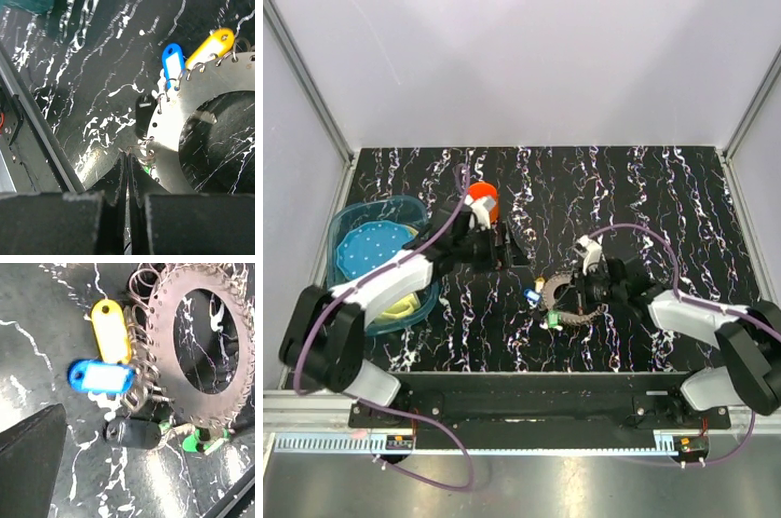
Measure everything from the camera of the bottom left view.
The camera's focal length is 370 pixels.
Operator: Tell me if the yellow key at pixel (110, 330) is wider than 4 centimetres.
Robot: No
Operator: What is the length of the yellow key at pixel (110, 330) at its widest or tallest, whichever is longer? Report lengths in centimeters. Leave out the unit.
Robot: 4.5
